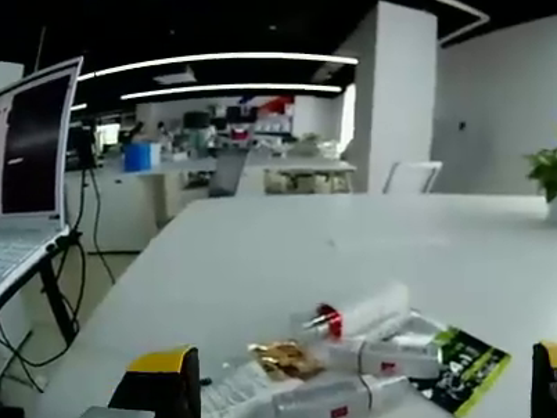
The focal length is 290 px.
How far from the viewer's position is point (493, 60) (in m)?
2.105

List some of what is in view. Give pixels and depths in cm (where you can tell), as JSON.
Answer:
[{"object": "open laptop", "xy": [17, 182]}, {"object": "pale worktop", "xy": [341, 244], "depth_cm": 63.6}, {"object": "flat white tube", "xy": [237, 393], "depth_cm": 22.6}, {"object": "skincare products", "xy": [338, 406], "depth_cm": 20.2}]

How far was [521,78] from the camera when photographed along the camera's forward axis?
1.794 m

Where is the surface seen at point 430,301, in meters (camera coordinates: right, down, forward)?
(0.221, 0.139, 0.378)

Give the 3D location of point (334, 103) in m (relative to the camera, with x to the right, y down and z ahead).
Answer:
(1.014, -2.080, 5.411)

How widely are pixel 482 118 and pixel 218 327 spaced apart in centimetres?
312.1

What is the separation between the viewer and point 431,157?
10.727 ft

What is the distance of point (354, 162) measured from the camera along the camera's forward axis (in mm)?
3156

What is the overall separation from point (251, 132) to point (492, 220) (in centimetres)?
478.4

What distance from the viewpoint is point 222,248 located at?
637 millimetres

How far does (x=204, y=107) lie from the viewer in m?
5.663

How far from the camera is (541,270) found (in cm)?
40.9

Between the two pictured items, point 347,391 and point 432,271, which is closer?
point 347,391

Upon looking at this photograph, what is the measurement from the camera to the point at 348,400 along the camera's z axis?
204 millimetres

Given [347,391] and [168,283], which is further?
[168,283]

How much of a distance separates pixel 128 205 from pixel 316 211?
2.173 m

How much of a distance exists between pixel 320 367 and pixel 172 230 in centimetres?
61.8

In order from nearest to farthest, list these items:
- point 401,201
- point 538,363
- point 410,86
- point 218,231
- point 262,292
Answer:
point 538,363, point 262,292, point 218,231, point 401,201, point 410,86
